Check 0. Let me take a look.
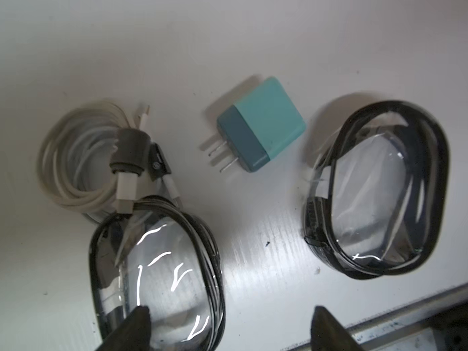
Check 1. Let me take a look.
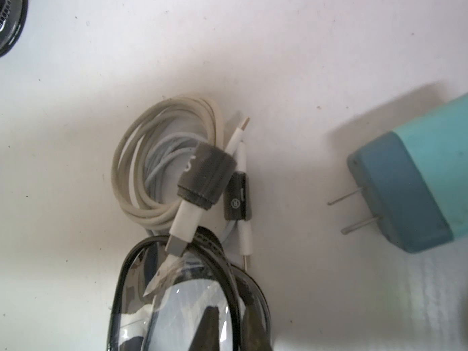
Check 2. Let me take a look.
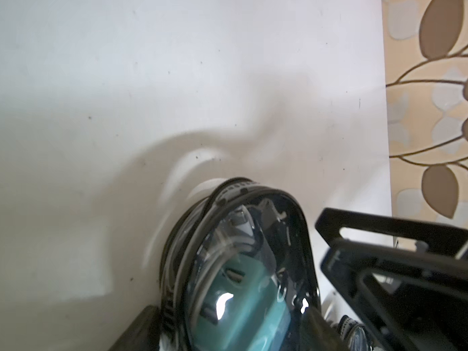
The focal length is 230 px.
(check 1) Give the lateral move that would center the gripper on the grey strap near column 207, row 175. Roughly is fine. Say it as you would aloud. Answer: left one centimetre
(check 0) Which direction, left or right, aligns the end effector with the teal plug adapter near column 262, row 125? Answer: right
